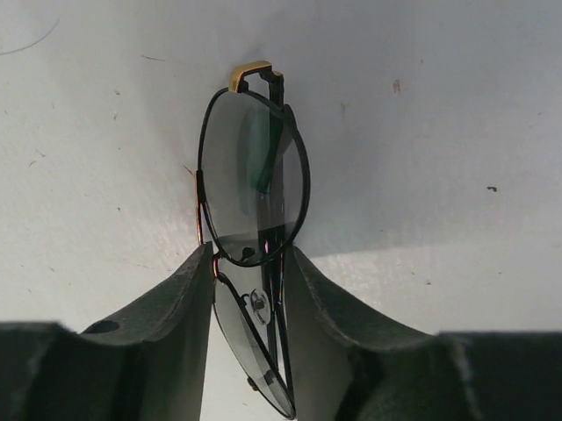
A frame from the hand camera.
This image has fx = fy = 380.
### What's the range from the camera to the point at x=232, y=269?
Approximately 153 millimetres.

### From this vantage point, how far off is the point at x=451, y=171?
Its depth is about 125 millimetres.

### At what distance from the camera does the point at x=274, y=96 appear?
It's roughly 119 millimetres from the lens.

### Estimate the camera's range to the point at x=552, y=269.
Roughly 138 millimetres from the viewpoint.

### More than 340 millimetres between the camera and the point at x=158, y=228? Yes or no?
no

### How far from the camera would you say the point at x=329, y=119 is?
The point at x=329, y=119 sits about 123 millimetres away.

